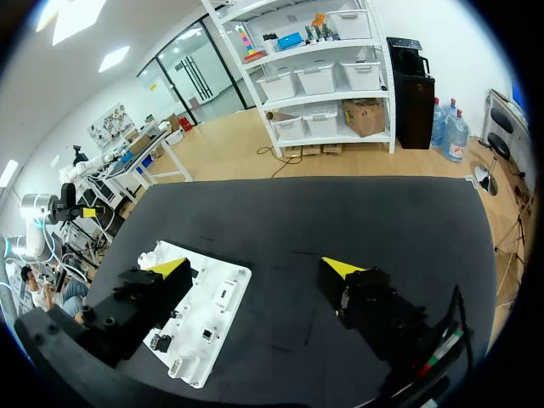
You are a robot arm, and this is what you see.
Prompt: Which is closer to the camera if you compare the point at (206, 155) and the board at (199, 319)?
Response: board at (199, 319)

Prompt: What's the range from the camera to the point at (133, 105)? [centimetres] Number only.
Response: 248.7

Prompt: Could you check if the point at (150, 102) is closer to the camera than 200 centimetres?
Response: no

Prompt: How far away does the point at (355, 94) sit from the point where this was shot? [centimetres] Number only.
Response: 102.4

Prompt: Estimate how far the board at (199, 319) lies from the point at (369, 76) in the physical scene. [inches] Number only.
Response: 58.5

